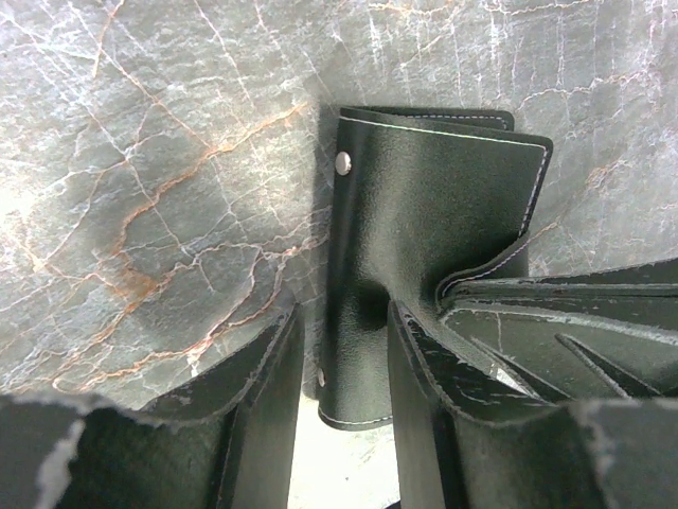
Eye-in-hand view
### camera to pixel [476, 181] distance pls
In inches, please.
It's roughly 5.7 in from the lens.

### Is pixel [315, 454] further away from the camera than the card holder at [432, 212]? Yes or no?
yes

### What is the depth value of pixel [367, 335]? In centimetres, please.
Its depth is about 15.0 cm.

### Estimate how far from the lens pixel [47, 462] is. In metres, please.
The depth is 0.033 m.

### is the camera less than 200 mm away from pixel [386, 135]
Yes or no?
yes

